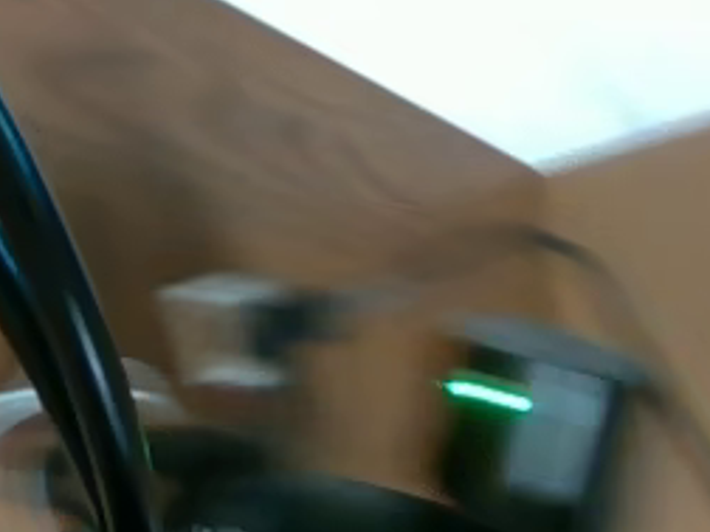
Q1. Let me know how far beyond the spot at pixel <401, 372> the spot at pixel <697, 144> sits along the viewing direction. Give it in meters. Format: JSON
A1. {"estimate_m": 0.253}

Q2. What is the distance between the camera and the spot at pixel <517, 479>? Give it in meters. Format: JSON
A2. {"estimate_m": 0.318}

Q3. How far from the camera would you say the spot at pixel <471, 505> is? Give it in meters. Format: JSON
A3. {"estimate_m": 0.325}

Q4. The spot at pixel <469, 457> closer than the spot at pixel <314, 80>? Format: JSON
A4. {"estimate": true}

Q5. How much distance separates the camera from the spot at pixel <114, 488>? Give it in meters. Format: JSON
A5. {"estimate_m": 0.087}

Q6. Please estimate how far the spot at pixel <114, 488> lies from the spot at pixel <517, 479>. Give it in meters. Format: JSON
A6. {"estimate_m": 0.247}

